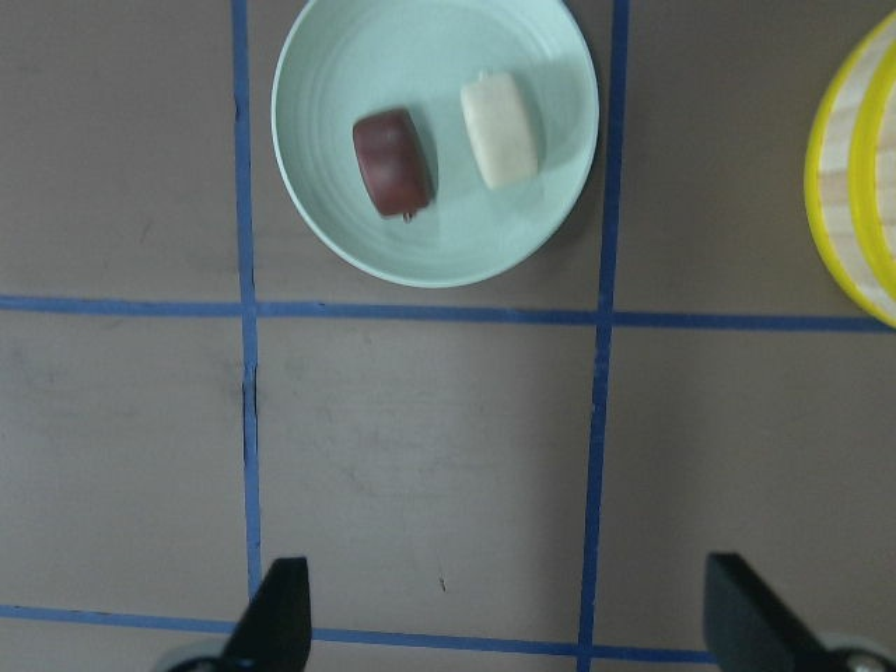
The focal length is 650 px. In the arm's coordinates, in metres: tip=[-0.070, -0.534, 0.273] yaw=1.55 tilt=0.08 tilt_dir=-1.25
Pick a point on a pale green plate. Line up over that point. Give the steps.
Pale green plate: at (356, 56)
Spot straight below the gripper: (503, 368)
Gap right in the picture ~ -0.093 m
Gap up in the picture ~ 0.200 m
Picture right, in the arm's axes = (cos(yaw), sin(yaw)) = (cos(1.55), sin(1.55)) = (0.021, 1.000)
Picture up, in the arm's axes = (-sin(yaw), cos(yaw)) = (-1.000, 0.021)
Move = gap right * picture right + gap up * picture up = -0.093 * (0.021, 1.000) + 0.200 * (-1.000, 0.021) = (-0.202, -0.089) m
Goal = tip + move = (-0.070, -0.534) + (-0.202, -0.089) = (-0.272, -0.623) m
Distance to move = sqrt((-0.202)**2 + (-0.089)**2) = 0.221 m
Lined up already (within 0.02 m)? 0.221 >= 0.02, so no
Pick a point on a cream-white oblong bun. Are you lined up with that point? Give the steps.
Cream-white oblong bun: at (496, 115)
Spot straight below the gripper: (503, 368)
Gap right in the picture ~ -0.004 m
Gap up in the picture ~ 0.158 m
Picture right, in the arm's axes = (cos(yaw), sin(yaw)) = (cos(1.55), sin(1.55)) = (0.021, 1.000)
Picture up, in the arm's axes = (-sin(yaw), cos(yaw)) = (-1.000, 0.021)
Move = gap right * picture right + gap up * picture up = -0.004 * (0.021, 1.000) + 0.158 * (-1.000, 0.021) = (-0.158, -0.001) m
Goal = tip + move = (-0.070, -0.534) + (-0.158, -0.001) = (-0.228, -0.535) m
Distance to move = sqrt((-0.158)**2 + (-0.001)**2) = 0.158 m
Lined up (within 0.02 m)? 0.158 >= 0.02, so no
